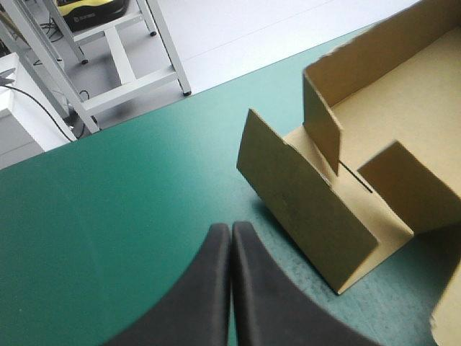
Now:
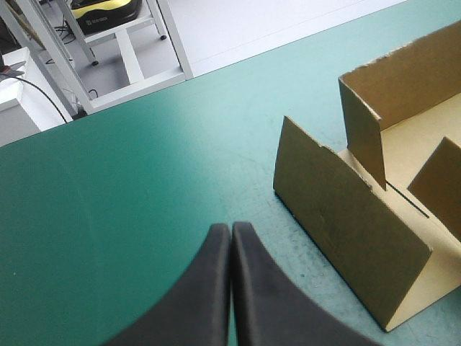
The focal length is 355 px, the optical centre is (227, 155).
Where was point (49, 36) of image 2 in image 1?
[36, 37]
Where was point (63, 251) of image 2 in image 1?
[69, 287]
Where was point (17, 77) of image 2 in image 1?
[7, 85]
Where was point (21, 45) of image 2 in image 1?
[8, 49]
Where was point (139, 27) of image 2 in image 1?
[128, 23]
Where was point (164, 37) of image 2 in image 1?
[154, 33]
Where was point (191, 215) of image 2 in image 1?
[194, 247]
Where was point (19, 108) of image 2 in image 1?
[11, 118]
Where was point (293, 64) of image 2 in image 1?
[289, 82]
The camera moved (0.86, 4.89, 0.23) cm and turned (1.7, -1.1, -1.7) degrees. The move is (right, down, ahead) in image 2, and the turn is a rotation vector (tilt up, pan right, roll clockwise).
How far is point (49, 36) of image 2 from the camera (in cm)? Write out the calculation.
Match in image 1: (36, 37)
Lens distortion: small
With the camera's turn undone = (36, 37) rotated by (-1.7, 1.1, 1.7) degrees = (50, 44)
Disparity in y = 44 − 36 = 8 px, too small to triangulate
Depth by eye ≈ 162.3 cm
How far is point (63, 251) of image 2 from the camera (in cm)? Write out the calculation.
Match in image 1: (69, 287)
Lens distortion: small
With the camera's turn undone = (69, 287) rotated by (-1.7, 1.1, 1.7) degrees = (71, 293)
Disparity in y = 293 − 251 = 42 px
Pixels from centre = 293 − 155 = 138 px
Depth = (focal length × move down − pixels from centre × move ahead) / disparity = (355 × 4.89 − 138 × 0.23) / 42 = (1735.95 − 31.74) / 42 = 1704.21 / 42 = 40.6 cm
